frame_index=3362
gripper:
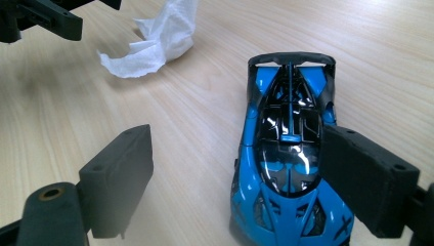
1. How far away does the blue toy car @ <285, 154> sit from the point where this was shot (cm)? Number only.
13.7
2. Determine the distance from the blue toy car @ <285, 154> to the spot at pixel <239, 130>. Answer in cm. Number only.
5.6
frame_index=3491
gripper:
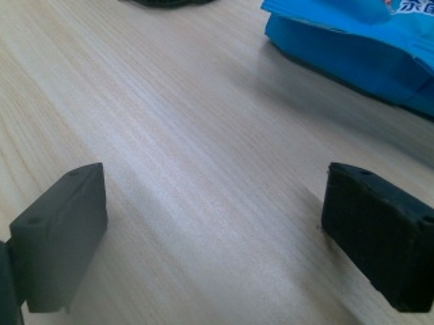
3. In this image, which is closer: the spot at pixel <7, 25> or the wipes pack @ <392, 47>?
wipes pack @ <392, 47>
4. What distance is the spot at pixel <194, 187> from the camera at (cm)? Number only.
11.0
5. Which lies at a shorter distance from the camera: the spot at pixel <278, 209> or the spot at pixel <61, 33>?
spot at pixel <278, 209>
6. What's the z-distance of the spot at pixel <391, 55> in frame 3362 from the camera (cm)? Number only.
21.2
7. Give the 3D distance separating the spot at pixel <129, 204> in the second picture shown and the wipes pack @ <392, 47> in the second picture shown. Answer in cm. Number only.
10.4
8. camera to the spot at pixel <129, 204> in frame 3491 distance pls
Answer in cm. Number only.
10.4
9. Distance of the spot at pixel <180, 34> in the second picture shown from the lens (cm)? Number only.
15.2
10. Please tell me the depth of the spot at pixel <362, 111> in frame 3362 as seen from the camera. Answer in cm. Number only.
17.8
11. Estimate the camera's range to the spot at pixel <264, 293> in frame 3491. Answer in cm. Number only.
9.4
